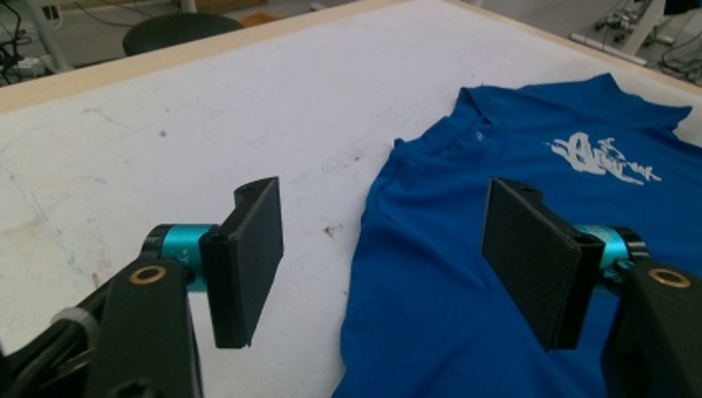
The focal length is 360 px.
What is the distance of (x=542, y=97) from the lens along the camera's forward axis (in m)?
0.367

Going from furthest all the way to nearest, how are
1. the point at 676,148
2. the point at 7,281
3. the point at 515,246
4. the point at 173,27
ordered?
the point at 173,27 > the point at 676,148 > the point at 7,281 > the point at 515,246

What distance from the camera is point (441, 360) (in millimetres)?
176

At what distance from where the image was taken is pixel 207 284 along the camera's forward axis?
7.8cm

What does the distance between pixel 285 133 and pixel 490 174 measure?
0.546 ft

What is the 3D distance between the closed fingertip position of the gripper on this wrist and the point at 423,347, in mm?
102

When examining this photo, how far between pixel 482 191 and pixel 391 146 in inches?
3.19

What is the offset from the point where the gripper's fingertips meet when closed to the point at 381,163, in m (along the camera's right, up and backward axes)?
(0.014, 0.030, -0.170)

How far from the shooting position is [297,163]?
0.885 ft

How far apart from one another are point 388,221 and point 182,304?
0.539 feet

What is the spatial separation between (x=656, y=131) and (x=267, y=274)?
16.58 inches

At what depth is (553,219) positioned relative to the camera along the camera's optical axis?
8.3cm

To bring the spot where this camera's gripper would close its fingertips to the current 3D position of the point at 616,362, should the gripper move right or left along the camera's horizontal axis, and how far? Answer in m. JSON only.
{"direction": "right", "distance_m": 0.041}

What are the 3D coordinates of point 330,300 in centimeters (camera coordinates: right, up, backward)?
(-1.1, -5.5, -19.5)

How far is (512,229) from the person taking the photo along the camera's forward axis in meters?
0.095

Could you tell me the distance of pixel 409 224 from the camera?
0.226 meters

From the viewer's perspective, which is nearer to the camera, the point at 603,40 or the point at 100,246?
the point at 100,246

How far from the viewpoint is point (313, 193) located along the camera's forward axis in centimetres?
25.0

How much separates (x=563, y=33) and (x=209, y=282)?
304.5 cm

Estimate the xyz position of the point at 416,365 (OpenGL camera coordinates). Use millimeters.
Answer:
(31, -80, -173)

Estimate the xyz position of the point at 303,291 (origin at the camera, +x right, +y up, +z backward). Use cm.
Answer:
(-2.6, -5.0, -19.7)

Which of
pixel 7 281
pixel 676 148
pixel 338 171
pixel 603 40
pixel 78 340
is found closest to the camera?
pixel 78 340

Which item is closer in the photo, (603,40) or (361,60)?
(361,60)

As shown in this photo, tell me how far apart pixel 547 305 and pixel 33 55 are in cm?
196.1

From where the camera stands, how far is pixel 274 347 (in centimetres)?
17.4

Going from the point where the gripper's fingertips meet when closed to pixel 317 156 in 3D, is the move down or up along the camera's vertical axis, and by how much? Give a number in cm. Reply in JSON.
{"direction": "up", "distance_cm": 3.5}

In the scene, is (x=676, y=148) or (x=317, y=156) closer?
(x=317, y=156)
